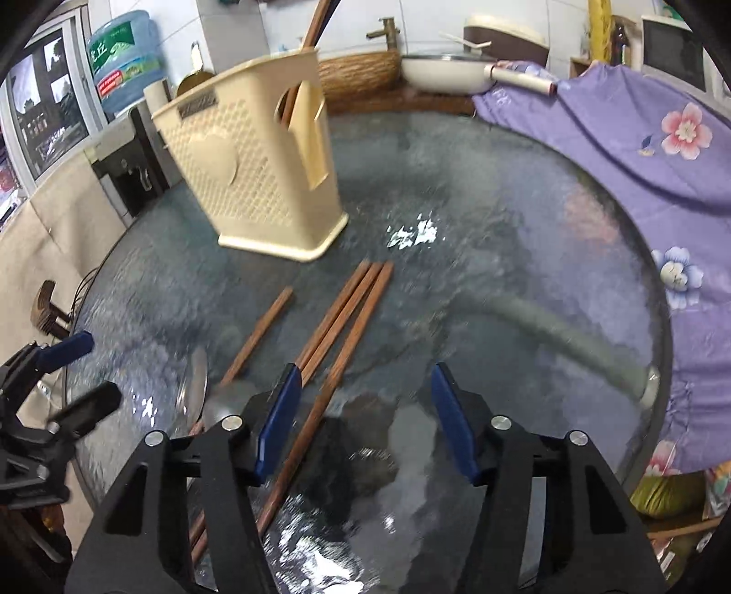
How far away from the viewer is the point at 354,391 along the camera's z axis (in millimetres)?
149

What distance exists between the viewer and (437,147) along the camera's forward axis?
355mm

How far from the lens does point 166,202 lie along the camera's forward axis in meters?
0.41

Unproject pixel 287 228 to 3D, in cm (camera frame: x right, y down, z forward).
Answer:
(-6.0, -5.2, 20.7)

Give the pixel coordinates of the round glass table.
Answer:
(526, 229)

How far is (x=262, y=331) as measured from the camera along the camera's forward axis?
18.0 centimetres

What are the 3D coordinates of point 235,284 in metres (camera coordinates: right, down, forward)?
(-0.111, -0.009, 0.223)

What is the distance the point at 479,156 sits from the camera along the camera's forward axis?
32.3cm

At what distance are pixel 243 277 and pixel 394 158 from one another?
24.6cm

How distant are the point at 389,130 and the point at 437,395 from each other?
45.9cm

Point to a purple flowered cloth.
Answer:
[640, 151]

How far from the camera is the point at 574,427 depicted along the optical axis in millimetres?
110

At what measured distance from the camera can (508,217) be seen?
0.23m

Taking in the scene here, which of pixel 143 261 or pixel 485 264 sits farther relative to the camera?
pixel 143 261

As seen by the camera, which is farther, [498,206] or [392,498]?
[498,206]

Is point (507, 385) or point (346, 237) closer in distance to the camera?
point (507, 385)

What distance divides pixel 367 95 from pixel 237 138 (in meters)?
0.73

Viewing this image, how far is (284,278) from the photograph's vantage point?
0.22 metres

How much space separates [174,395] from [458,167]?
37.0 cm
